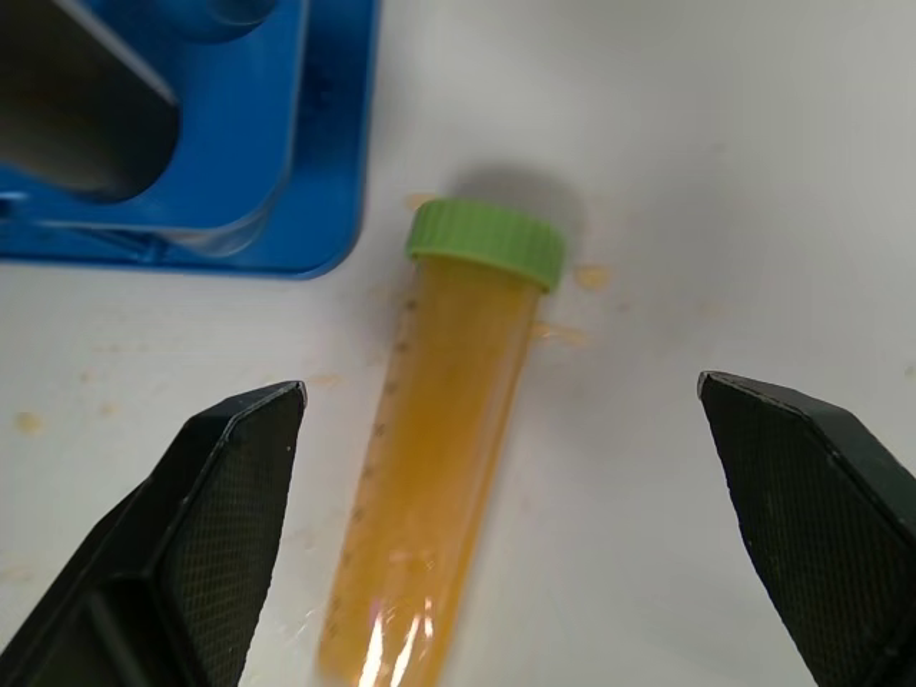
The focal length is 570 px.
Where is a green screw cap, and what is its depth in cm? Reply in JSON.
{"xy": [485, 244], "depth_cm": 12.4}
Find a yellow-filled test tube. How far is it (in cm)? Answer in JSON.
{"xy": [430, 458], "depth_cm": 13.1}
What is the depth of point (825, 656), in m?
0.068
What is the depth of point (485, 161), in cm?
15.3
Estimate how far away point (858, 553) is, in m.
0.062
